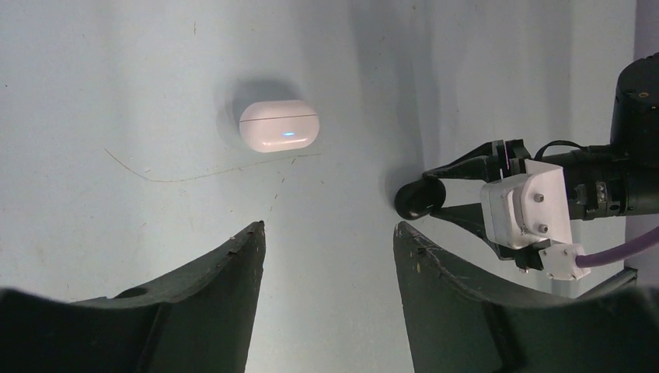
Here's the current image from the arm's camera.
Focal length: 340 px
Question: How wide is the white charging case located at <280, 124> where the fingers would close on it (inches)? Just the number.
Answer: 1.5

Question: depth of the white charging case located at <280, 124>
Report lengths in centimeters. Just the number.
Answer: 26.2

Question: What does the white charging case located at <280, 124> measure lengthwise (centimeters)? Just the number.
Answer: 6.5

